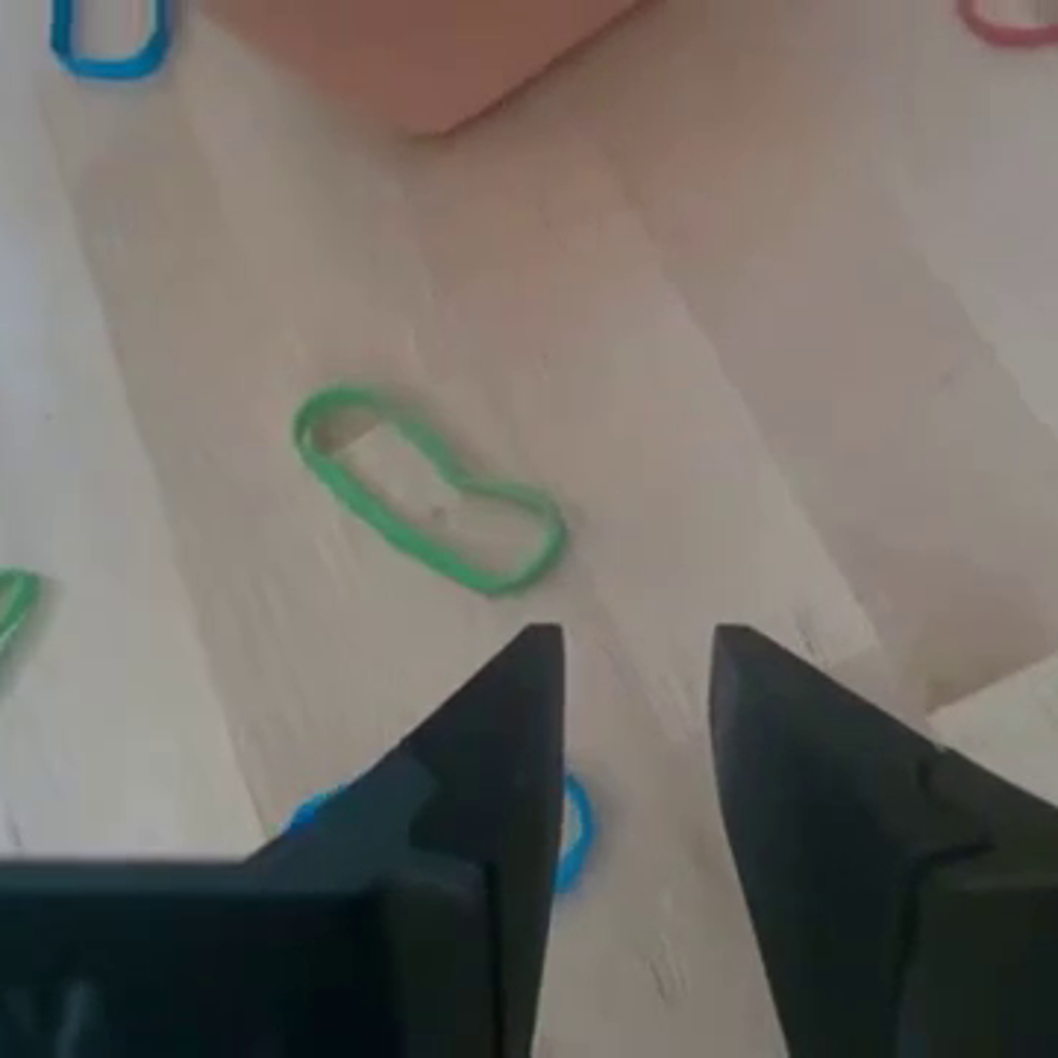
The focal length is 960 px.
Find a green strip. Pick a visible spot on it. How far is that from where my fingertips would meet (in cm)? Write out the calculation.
Where the fingertips would meet: at (638, 690), depth ≈ 10.9 cm
Green strip: at (336, 398), depth ≈ 23.9 cm
Forward = object depth - fingertip depth = 23.9 - 10.9 = 13.0 cm
Right of the fingertips ≈ -6.3 cm
Down from the fingertips ≈ -5.0 cm
Total distance = sqrt(forward^2 + right^2 + down^2) = sqrt(13.0^2 + (-6.3)^2 + (-5.0)^2) = 15.3 cm
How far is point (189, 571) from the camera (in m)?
0.24
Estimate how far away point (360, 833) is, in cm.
6.2
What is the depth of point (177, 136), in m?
0.28
